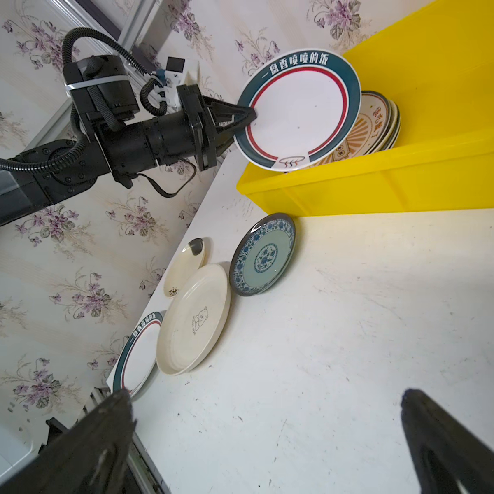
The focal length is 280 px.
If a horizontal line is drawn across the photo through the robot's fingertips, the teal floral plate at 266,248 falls above it.
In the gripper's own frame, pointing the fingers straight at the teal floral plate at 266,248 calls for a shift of 0.008 m right and 0.135 m down.
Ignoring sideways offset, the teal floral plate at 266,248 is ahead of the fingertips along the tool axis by 0.370 m.
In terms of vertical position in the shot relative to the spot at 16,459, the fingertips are further up.
